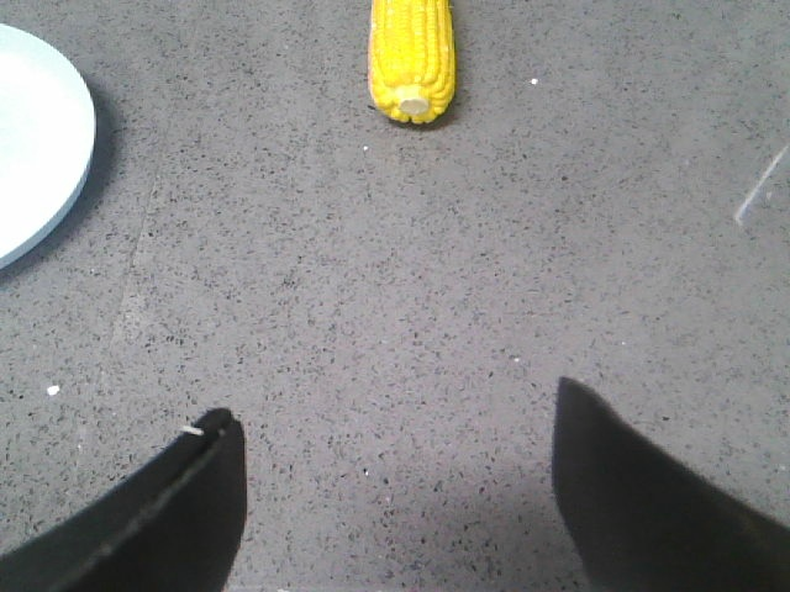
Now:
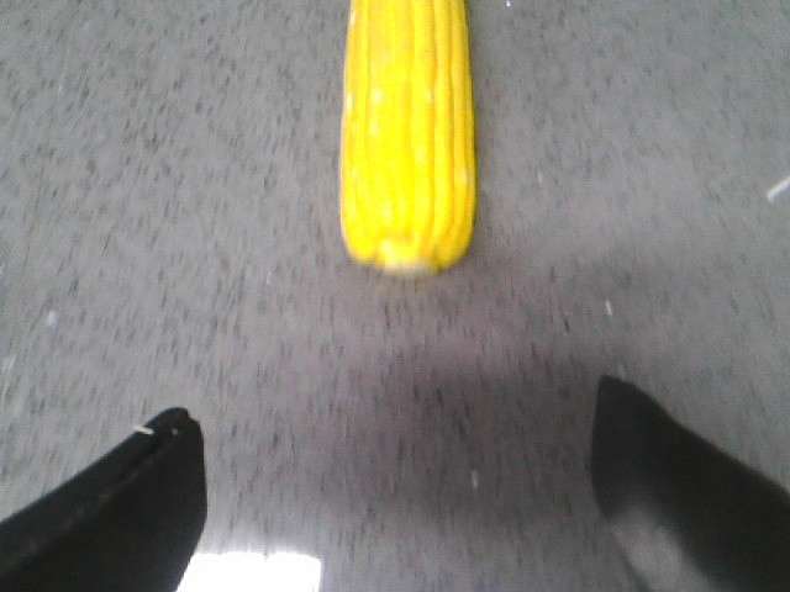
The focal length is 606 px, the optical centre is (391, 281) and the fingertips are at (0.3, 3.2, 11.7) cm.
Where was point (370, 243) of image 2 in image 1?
[388, 91]
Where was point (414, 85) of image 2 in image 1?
[413, 5]
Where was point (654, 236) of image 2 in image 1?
[582, 108]
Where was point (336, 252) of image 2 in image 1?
[367, 122]
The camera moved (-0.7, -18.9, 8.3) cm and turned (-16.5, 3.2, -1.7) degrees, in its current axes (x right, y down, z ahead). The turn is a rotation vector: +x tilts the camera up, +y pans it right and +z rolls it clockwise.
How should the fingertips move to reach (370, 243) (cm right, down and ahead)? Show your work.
In image 1: (388, 91)
Lens distortion: small
With the camera's turn undone = (388, 91) rotated by (16.5, -3.2, 1.7) degrees = (360, -127)
Disparity in y = -127 - 243 = -370 px
Pixels from centre = -127 - 281 = -408 px
Depth = (focal length * move down - pixels from centre * move ahead) / disparity = (606 * (-18.9) - (-408) * 8.3) / (-370) = (-11453.4 - (-3386.4)) / (-370) = -8067 / (-370) = 21.8 cm
Right of the camera = (x - centre x) * depth / focal length = (370 - 391) * 21.8 / 606 = -0.8 cm
Down from the camera = (y - centre y) * depth / focal length = (243 - 281) * 21.8 / 606 = -1.4 cm
From the fingertips = (right, down, depth) - fingertips = (-0.8, -1.4, 21.8) - (0.3, 3.2, 11.7) = (-1.1, -4.6, 10.1) cm
Would closing now pinch that exact spot? no
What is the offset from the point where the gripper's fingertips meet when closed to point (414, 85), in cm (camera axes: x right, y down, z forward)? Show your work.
In image 1: (413, 5)
Lens distortion: small
With the camera's turn undone = (413, 5) rotated by (16.5, -3.2, 1.7) degrees = (393, -245)
Disparity in y = -245 - 85 = -330 px
Pixels from centre = -245 - 281 = -526 px
Depth = (focal length * move down - pixels from centre * move ahead) / disparity = (606 * (-18.9) - (-526) * 8.3) / (-330) = (-11453.4 - (-4365.8)) / (-330) = -7087.6 / (-330) = 21.5 cm
Right of the camera = (x - centre x) * depth / focal length = (414 - 391) * 21.5 / 606 = 0.8 cm
Down from the camera = (y - centre y) * depth / focal length = (85 - 281) * 21.5 / 606 = -7.0 cm
From the fingertips = (right, down, depth) - fingertips = (0.8, -7.0, 21.5) - (0.3, 3.2, 11.7) = (0.5, -10.2, 9.8) cm
Would closing now pinch that exact spot? no
